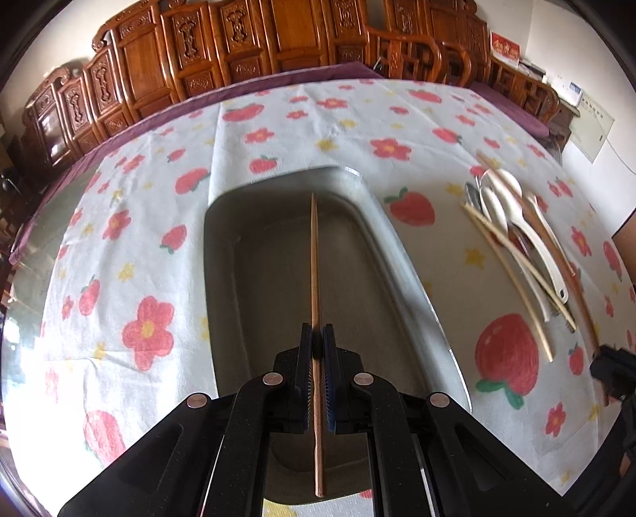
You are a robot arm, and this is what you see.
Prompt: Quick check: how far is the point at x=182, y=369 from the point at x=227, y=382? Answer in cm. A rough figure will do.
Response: 7 cm

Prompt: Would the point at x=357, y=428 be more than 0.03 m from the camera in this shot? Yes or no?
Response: yes

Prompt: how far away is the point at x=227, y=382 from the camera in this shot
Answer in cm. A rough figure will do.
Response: 12 cm

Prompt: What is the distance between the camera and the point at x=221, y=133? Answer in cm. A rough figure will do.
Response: 33 cm

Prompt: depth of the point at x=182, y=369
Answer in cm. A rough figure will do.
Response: 16 cm

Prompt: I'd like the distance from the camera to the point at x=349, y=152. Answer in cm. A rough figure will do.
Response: 28 cm

